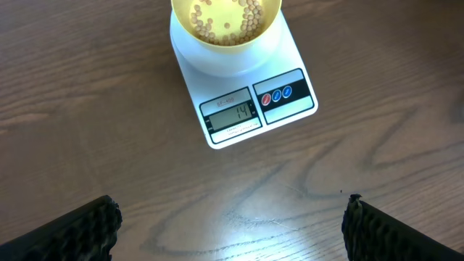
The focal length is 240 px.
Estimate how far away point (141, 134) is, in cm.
32.1
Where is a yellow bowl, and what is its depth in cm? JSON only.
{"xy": [225, 11], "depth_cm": 29.2}
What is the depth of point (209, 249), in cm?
30.5
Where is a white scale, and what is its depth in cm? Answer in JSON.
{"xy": [250, 87], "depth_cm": 30.4}
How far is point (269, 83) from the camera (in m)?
0.304
